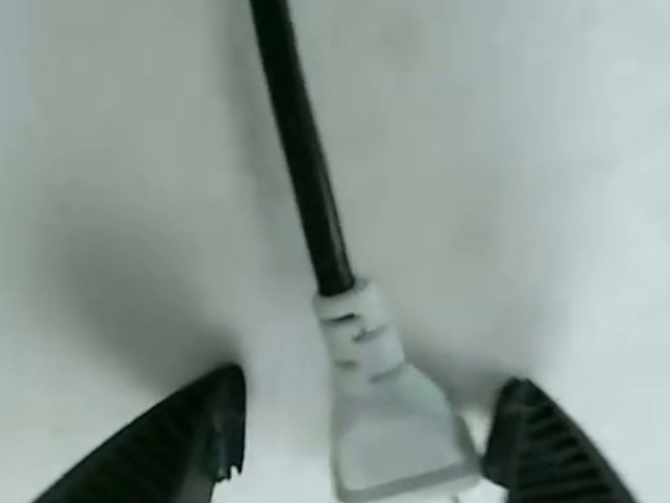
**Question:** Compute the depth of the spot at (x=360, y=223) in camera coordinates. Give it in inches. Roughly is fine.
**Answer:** 5 in

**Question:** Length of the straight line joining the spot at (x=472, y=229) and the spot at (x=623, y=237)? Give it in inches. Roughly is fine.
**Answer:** 1 in

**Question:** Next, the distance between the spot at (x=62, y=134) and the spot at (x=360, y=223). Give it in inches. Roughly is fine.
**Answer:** 2 in

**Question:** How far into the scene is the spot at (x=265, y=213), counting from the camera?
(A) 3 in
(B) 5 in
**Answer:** (B) 5 in

